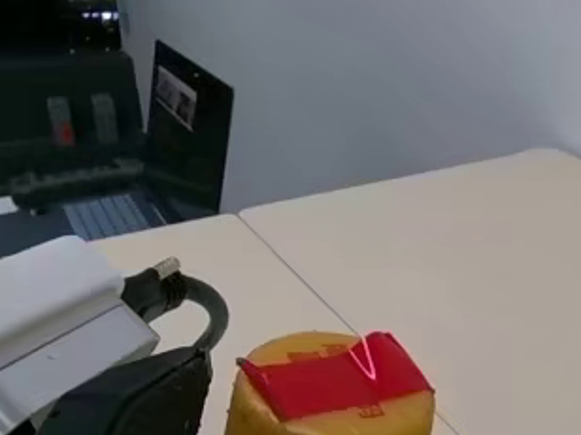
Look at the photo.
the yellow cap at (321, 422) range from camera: 3.4 inches.
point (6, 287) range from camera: 4.9 inches.
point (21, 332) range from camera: 4.8 inches.
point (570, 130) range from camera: 29.7 inches.
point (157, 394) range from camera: 3.2 inches.
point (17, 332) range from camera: 4.8 inches.
